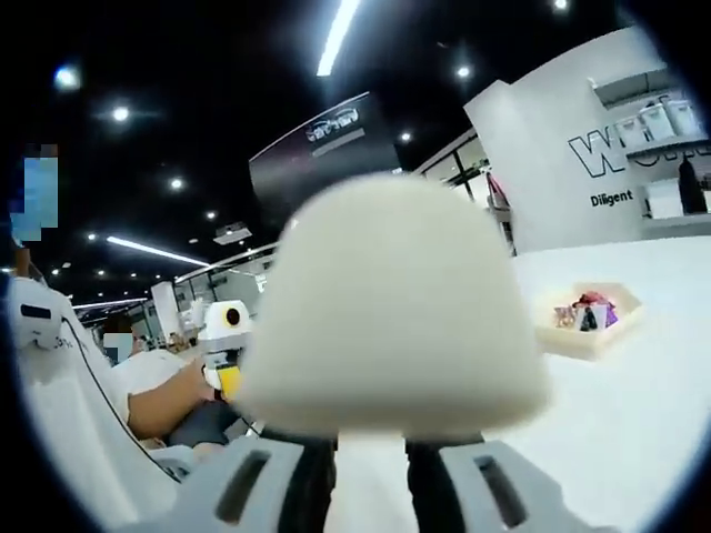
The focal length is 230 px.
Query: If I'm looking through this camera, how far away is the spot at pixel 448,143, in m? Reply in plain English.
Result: Roughly 3.30 m.
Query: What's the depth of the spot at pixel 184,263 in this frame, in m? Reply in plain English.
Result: That's 4.46 m.
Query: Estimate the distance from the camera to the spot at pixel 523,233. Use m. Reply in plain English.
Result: About 2.19 m.
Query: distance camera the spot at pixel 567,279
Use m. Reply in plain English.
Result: About 0.45 m.
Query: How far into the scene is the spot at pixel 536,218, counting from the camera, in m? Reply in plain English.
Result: I'd estimate 1.98 m.
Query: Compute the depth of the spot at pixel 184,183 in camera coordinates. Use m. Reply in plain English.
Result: I'd say 2.40 m.
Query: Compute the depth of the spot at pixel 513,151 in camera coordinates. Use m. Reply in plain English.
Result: That's 1.91 m.
